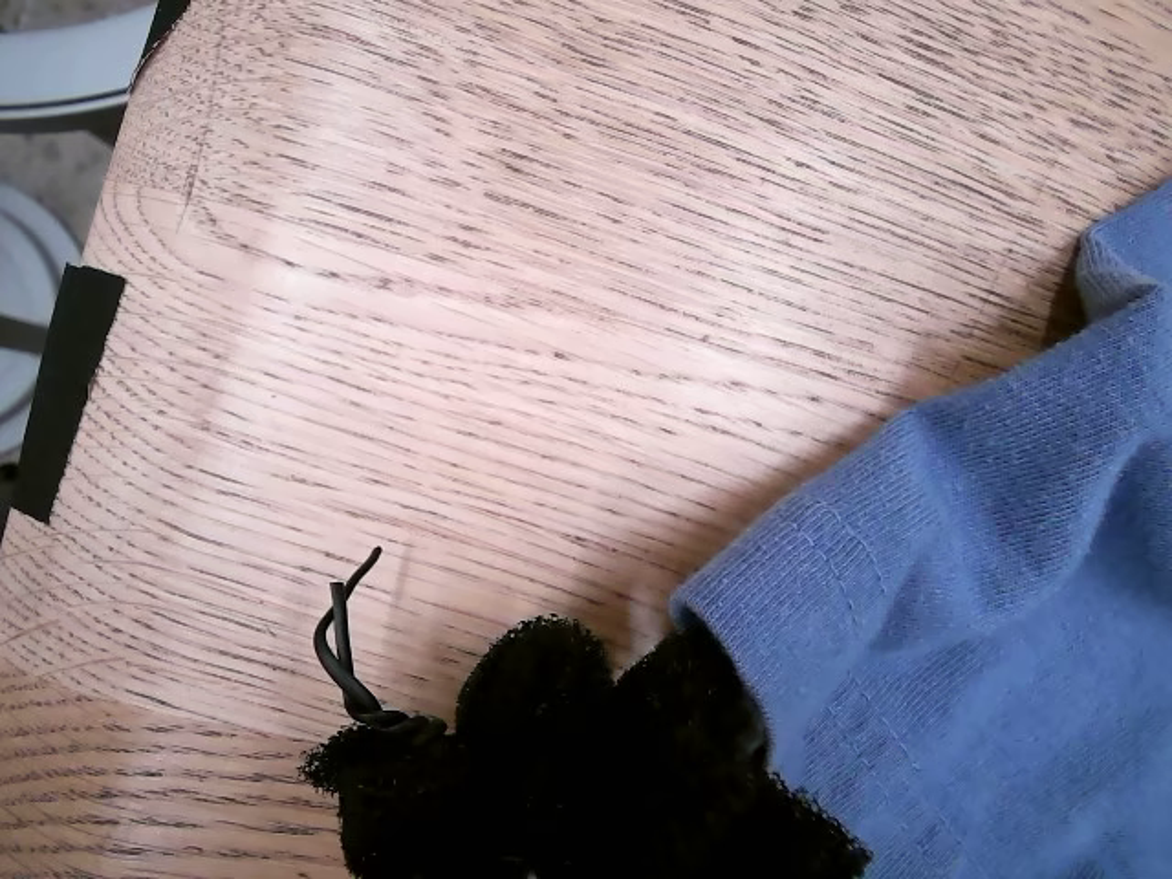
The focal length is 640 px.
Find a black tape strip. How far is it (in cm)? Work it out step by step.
Position in the image: (66, 383)
Opposite edges: (22, 512), (97, 269)
Apparent span = √((97 − 22)² + (512 − 269)²) = 254 px
Actual span ≈ 3.2 cm
Distance from the camera = focal length × actual span ÷ apparent span = 640 × 3.2 ÷ 254 = 8.1 cm
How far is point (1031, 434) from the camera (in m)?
0.078
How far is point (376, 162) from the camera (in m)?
0.084
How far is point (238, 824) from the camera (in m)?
0.083
